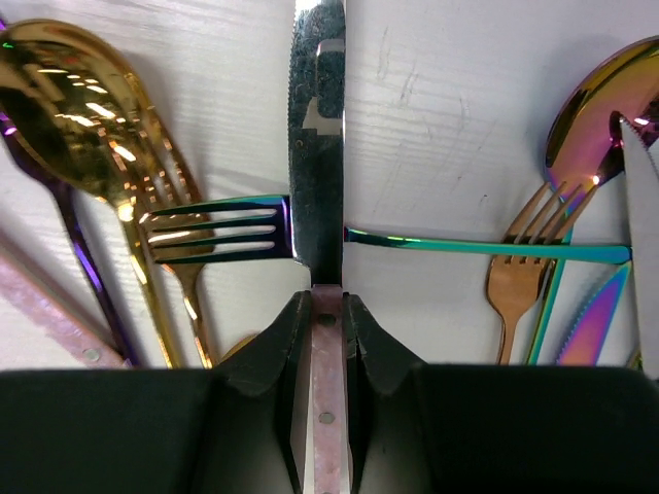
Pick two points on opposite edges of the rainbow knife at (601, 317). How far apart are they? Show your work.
Physical size ≈ 1.4 cm
Endpoints: (583, 310), (612, 322)
Size in the image = √((612 - 583)² + (322 - 310)²) = 31 px
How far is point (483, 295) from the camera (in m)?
0.165
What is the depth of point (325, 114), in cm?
12.2
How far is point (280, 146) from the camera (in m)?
0.135
